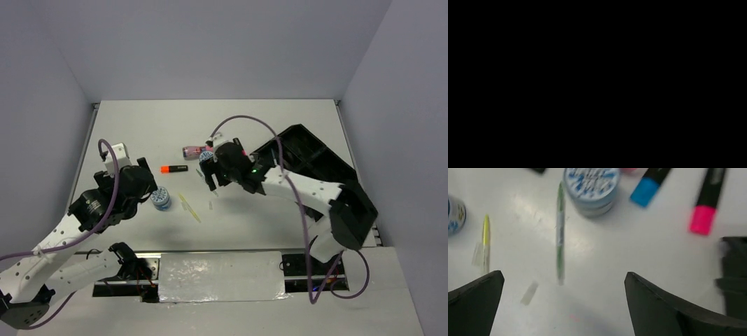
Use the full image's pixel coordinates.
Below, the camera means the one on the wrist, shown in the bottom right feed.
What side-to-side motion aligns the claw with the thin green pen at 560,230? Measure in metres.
0.011 m to the left
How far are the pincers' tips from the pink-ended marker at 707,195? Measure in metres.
Approximately 0.242 m
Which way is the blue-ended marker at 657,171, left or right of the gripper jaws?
Right
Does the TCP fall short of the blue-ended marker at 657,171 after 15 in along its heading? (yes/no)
No
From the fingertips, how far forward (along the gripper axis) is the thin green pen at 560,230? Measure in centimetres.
Approximately 14.1 cm
